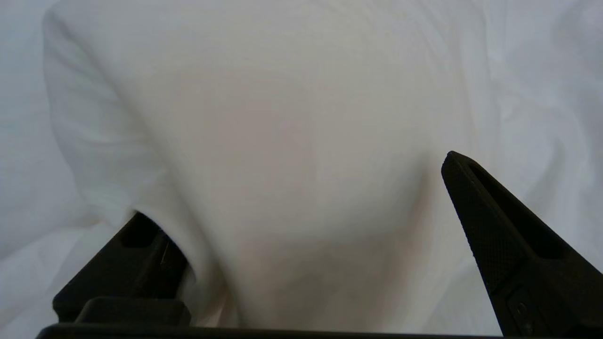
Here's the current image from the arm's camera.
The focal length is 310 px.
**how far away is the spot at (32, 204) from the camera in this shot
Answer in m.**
0.144

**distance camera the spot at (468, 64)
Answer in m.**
0.202

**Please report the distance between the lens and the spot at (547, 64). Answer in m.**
0.221

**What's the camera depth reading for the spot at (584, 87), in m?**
0.224

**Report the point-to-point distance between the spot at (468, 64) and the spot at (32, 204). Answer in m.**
0.259

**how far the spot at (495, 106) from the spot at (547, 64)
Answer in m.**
0.064

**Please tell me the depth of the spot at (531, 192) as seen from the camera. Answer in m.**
0.199

